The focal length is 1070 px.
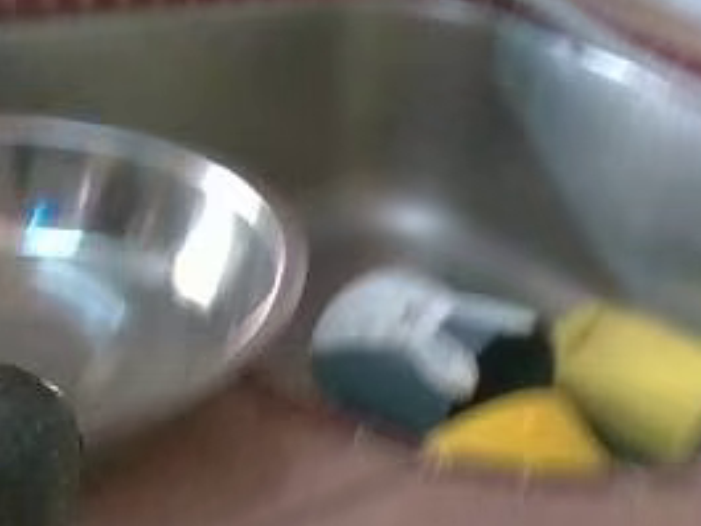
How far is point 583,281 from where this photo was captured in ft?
1.893

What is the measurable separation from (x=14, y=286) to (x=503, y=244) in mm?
382

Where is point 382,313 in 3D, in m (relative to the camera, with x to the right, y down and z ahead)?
(0.014, 0.022, 0.471)

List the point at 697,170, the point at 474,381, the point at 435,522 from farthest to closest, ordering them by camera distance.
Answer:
the point at 697,170 → the point at 474,381 → the point at 435,522

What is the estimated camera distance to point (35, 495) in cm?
8.7

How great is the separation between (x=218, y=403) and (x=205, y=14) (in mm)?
369

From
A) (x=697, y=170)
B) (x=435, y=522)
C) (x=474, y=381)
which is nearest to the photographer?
(x=435, y=522)

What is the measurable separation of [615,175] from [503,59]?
0.096m

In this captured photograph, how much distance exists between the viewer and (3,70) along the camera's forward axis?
509 millimetres

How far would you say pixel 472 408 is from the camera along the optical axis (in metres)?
0.441

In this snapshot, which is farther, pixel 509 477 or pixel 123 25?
pixel 123 25

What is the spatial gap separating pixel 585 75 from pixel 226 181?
1.071 feet

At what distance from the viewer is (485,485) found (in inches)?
8.90

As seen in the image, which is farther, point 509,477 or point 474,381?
point 474,381

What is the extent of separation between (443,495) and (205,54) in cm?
40.3

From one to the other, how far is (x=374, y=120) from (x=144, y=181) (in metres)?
0.367

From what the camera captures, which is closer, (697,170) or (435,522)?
(435,522)

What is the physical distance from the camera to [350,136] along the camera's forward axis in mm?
642

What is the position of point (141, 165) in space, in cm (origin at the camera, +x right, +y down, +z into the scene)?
(-5.5, -2.5, 28.6)

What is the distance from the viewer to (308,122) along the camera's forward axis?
631 mm

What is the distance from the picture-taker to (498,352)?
17.50 inches

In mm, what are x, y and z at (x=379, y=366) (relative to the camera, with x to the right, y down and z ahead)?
(12, 44, 456)

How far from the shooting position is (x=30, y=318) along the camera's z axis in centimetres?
26.3
